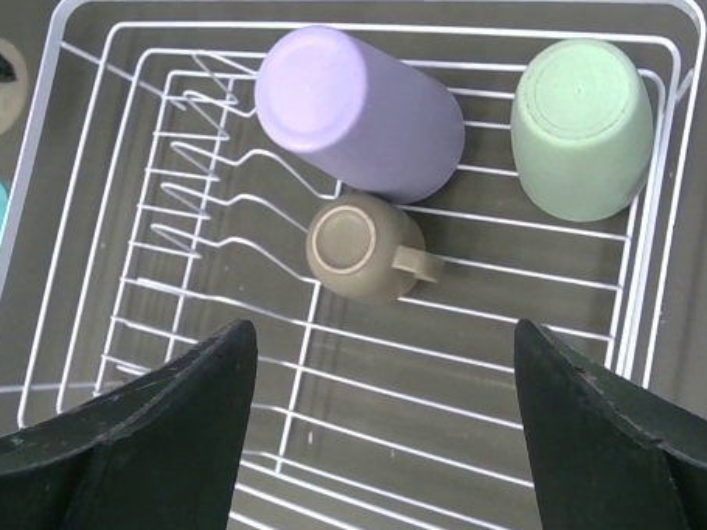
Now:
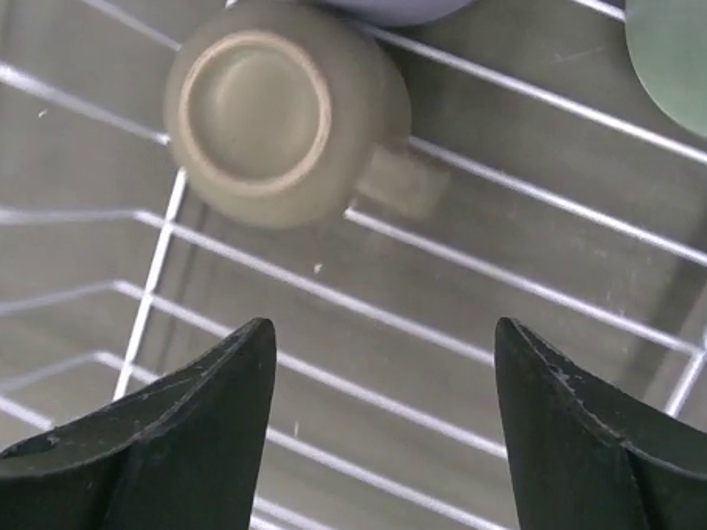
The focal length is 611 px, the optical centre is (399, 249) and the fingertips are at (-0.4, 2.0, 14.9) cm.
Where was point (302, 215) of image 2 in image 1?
[369, 281]
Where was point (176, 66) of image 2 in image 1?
[309, 236]
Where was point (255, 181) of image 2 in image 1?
[345, 268]
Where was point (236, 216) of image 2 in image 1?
[339, 293]
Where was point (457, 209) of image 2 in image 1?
[465, 288]
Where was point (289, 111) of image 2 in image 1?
[357, 235]
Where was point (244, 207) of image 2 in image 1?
[341, 282]
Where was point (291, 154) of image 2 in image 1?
[359, 254]
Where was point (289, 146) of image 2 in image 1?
[358, 250]
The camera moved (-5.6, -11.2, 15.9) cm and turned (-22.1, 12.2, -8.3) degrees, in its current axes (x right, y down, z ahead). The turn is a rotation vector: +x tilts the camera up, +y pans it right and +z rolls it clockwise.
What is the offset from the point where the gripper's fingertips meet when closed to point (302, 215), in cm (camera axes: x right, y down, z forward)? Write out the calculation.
In image 1: (369, 281)
Lens distortion: small
Without the rotation = (369, 281) rotated by (22.1, -12.2, 8.3) degrees = (242, 18)
Parallax in y = 18 - 215 = -197 px
Pixels from centre = 18 - 249 = -231 px
Depth = (focal length * move down - pixels from centre * move ahead) / parallax = (611 * (-11.2) - (-231) * 15.9) / (-197) = (-6843.2 - (-3672.9)) / (-197) = -3170.3 / (-197) = 16.1 cm
Right of the camera = (x - centre x) * depth / focal length = (302 - 399) * 16.1 / 611 = -2.6 cm
Down from the camera = (y - centre y) * depth / focal length = (215 - 249) * 16.1 / 611 = -0.9 cm
From the fingertips = (right, down, depth) - fingertips = (-2.6, -0.9, 16.1) - (-0.4, 2.0, 14.9) = (-2.2, -2.9, 1.2) cm
Between the fingers? no
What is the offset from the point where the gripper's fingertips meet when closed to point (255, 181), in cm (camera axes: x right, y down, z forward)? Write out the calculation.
In image 1: (345, 268)
Lens distortion: small
Without the rotation = (345, 268) rotated by (22.1, -12.2, 8.3) degrees = (215, -2)
Parallax in y = -2 - 181 = -183 px
Pixels from centre = -2 - 249 = -251 px
Depth = (focal length * move down - pixels from centre * move ahead) / parallax = (611 * (-11.2) - (-251) * 15.9) / (-183) = (-6843.2 - (-3990.9)) / (-183) = -2852.3 / (-183) = 15.6 cm
Right of the camera = (x - centre x) * depth / focal length = (255 - 399) * 15.6 / 611 = -3.7 cm
Down from the camera = (y - centre y) * depth / focal length = (181 - 249) * 15.6 / 611 = -1.7 cm
From the fingertips = (right, down, depth) - fingertips = (-3.7, -1.7, 15.6) - (-0.4, 2.0, 14.9) = (-3.3, -3.7, 0.7) cm
Between the fingers? no
